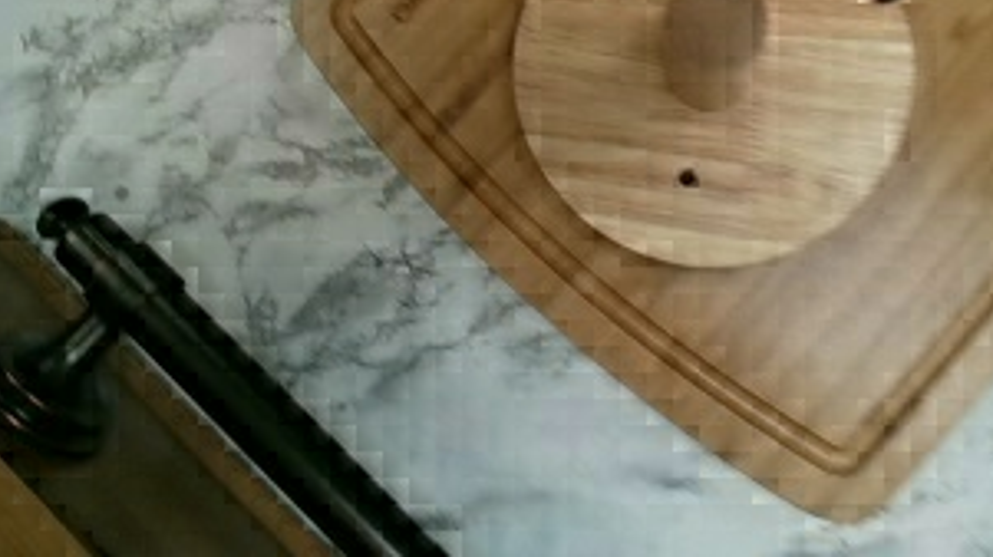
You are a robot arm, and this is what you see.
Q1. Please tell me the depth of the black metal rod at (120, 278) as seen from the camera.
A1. about 332 millimeters

